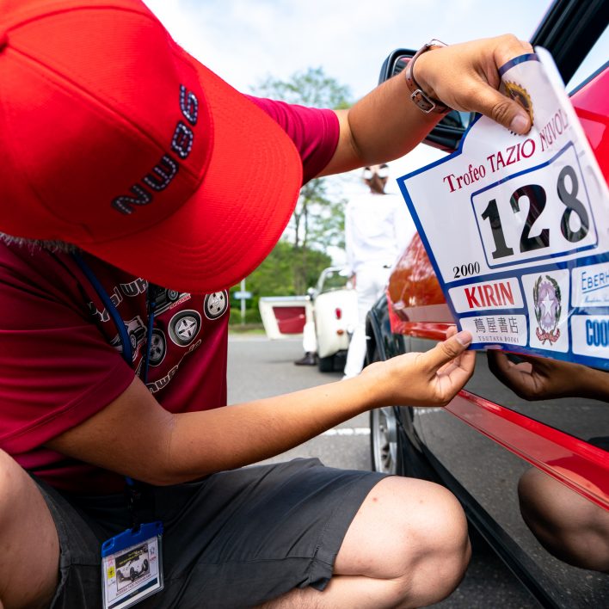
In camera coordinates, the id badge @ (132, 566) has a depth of 39.3 inches.
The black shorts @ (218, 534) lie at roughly 42.1 inches from the camera.
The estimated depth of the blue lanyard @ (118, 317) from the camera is 37.9 inches.
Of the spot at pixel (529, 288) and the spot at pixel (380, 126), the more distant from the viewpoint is the spot at pixel (380, 126).
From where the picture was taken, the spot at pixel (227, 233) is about 34.4 inches away.
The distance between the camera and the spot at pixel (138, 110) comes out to 30.4 inches.
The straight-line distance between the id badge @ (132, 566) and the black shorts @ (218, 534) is 4.6 inches.
